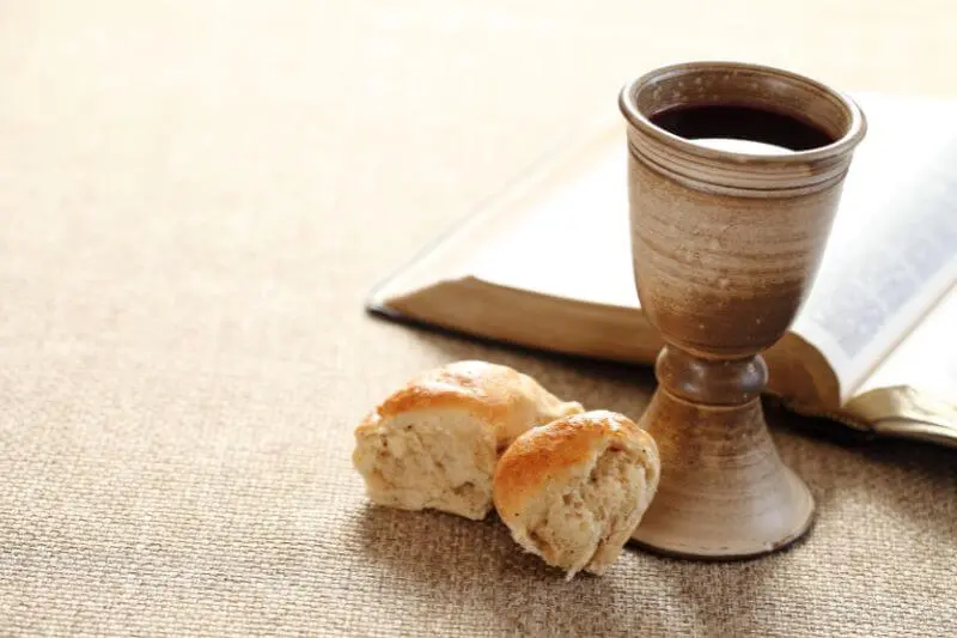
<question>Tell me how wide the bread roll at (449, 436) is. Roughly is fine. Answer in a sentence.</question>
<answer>I'd put it at 5 cm.</answer>
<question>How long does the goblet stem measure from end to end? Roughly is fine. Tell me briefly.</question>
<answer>7 cm.</answer>
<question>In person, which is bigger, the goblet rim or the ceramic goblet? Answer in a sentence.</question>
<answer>It's the ceramic goblet.</answer>
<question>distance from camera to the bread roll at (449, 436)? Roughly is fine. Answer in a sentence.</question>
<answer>That's 67 cm.</answer>
